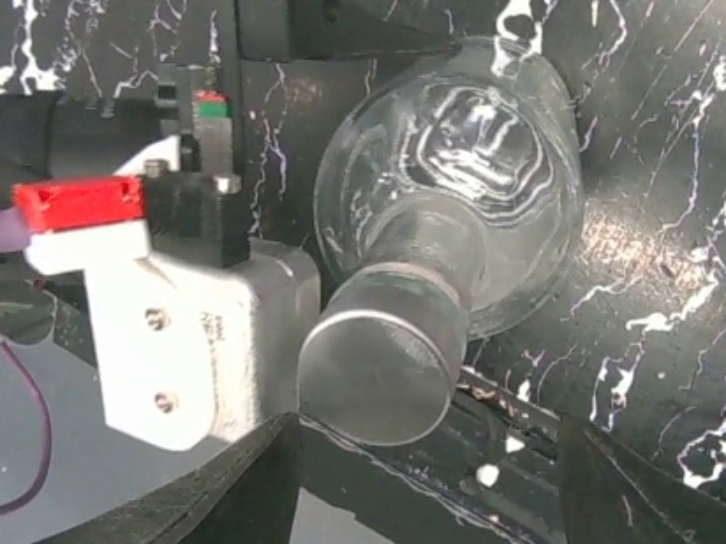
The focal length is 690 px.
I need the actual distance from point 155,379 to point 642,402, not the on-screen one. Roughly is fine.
Approximately 29 cm.
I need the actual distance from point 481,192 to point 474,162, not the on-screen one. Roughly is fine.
Approximately 1 cm.
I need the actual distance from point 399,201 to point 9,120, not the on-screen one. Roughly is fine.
Approximately 11 cm.
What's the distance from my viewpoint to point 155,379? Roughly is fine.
Approximately 15 cm.
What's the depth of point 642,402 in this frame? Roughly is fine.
Looks like 36 cm.
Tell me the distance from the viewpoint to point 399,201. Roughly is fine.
21 cm.
